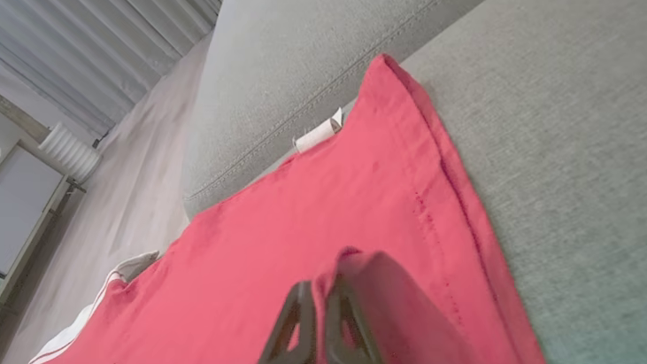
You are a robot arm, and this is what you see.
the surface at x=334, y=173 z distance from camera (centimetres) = 23.6
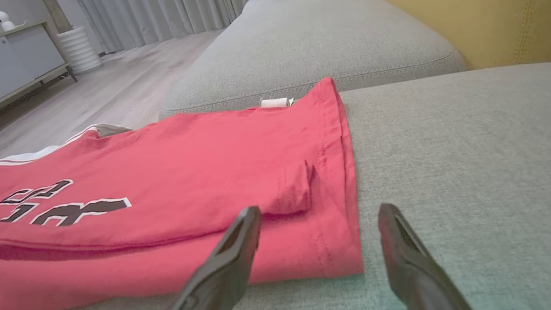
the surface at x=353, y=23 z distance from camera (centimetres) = 62.0
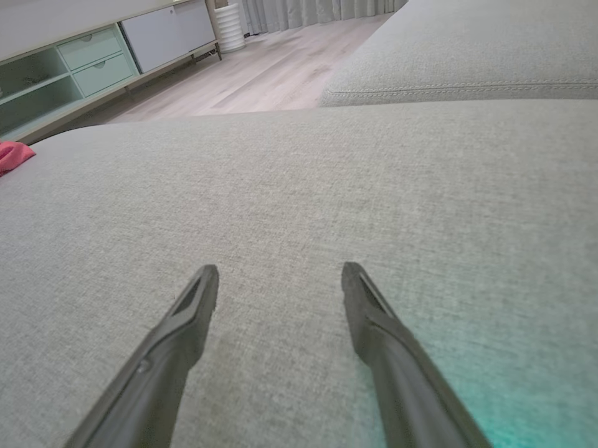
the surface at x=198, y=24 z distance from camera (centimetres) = 250.0
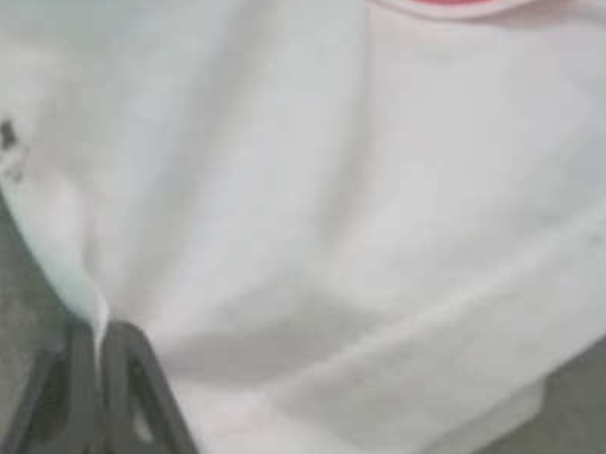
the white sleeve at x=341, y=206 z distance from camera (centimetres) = 11.5
